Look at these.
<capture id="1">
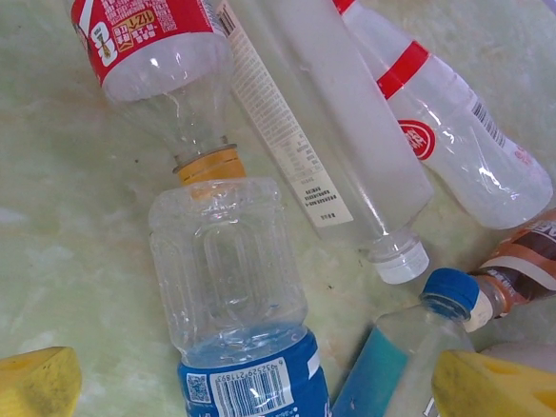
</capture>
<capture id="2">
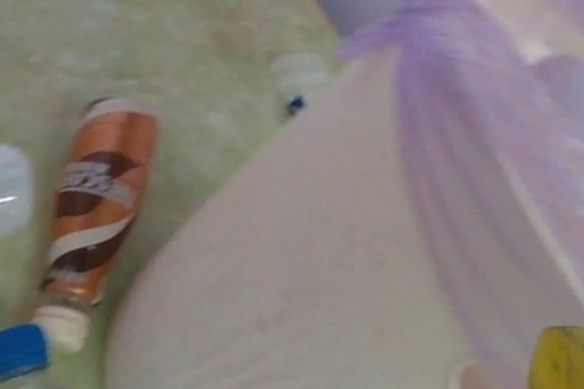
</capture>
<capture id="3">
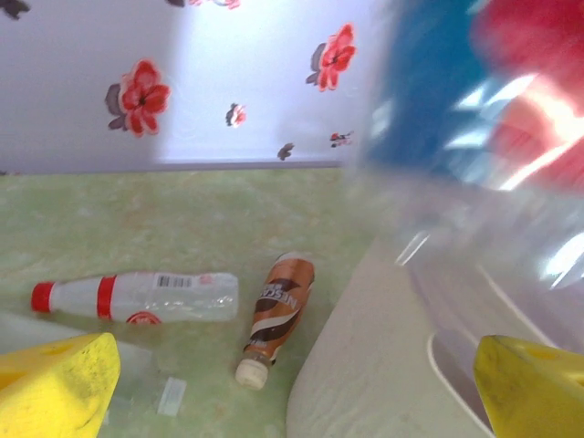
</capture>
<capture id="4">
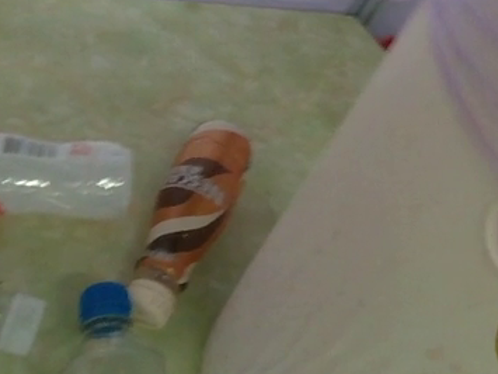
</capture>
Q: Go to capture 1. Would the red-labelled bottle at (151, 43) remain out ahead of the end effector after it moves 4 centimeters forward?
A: Yes
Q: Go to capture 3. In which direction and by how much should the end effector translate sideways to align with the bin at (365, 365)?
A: 4.4 centimeters right
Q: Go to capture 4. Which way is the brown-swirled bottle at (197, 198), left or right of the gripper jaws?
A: Left
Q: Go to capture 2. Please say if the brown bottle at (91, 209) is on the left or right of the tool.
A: Left
